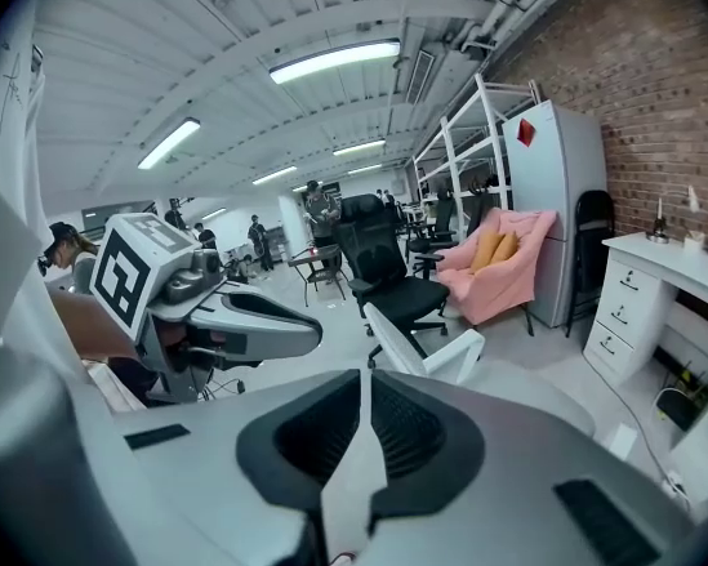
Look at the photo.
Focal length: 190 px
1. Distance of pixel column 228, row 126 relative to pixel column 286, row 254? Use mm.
3241 millimetres
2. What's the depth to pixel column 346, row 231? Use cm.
134.2 centimetres
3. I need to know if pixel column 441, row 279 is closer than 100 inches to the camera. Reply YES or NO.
YES
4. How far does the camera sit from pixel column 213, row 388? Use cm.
137.6 centimetres
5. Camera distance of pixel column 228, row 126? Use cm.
224.1 centimetres
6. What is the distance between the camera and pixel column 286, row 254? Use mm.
5027 millimetres
